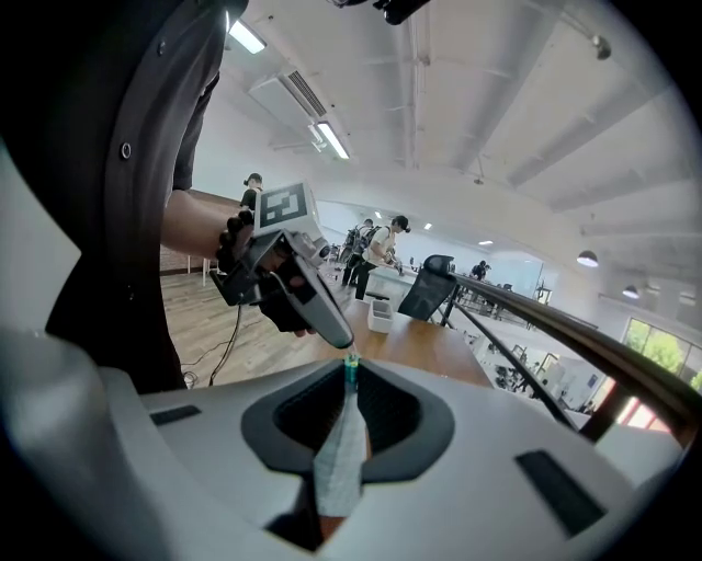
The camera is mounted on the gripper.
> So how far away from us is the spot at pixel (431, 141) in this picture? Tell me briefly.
The spot at pixel (431, 141) is at a depth of 2.583 m.
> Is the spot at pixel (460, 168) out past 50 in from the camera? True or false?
True.
